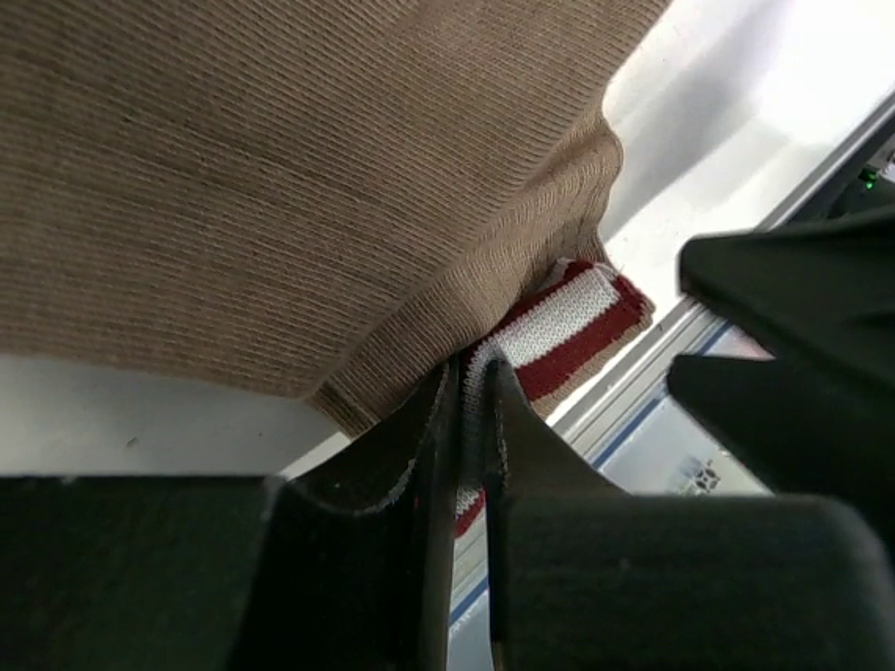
[request] quick check: the long tan-brown cloth sock located at [302, 145] left or right of the tool tip
A: right B: left
[reply] B
